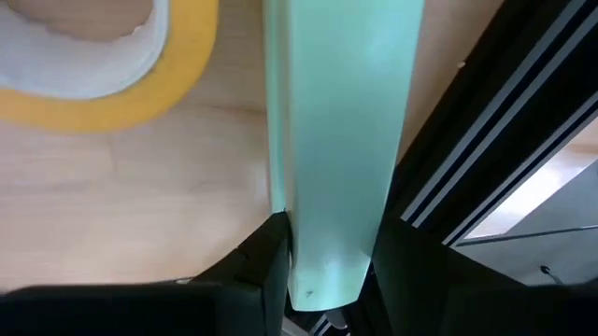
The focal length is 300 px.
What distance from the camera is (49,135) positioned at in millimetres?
99

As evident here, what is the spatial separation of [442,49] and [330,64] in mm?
71

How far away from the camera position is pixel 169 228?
6.03 inches

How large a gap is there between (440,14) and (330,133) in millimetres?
66

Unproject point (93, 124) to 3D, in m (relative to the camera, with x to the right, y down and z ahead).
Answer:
(-0.047, -0.010, 0.069)

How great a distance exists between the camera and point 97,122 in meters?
0.069

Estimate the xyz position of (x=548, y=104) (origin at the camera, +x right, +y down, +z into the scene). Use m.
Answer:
(0.108, -0.029, 0.130)

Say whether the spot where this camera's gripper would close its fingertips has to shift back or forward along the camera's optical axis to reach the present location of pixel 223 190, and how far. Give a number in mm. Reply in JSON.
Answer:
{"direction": "forward", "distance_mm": 32}

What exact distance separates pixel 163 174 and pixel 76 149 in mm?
31

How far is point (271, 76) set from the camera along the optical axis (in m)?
0.097

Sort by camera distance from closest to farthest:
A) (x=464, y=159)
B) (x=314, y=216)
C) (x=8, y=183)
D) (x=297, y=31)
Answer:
(x=297, y=31)
(x=314, y=216)
(x=8, y=183)
(x=464, y=159)

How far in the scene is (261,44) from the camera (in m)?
0.094

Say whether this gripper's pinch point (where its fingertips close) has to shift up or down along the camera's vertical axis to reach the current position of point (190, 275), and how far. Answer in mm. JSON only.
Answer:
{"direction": "down", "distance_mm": 51}

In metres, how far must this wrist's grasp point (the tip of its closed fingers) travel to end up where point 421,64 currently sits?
0.069

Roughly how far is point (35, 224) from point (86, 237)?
20 mm

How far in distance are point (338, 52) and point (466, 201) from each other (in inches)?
5.86

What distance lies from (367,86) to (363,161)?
0.020 meters

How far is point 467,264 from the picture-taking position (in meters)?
0.065

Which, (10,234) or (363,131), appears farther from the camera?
(10,234)

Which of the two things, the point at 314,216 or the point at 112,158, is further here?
the point at 112,158

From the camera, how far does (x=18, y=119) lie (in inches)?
2.44

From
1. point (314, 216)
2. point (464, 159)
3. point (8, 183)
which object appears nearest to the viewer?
point (314, 216)

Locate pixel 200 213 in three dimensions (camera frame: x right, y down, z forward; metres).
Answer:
(-0.050, 0.022, 0.150)

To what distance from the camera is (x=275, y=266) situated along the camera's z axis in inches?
2.76

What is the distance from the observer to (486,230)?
0.808 ft

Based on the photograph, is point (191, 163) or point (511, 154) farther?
point (511, 154)

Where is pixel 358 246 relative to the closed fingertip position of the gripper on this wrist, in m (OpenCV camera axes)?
(0.008, 0.006, -0.014)
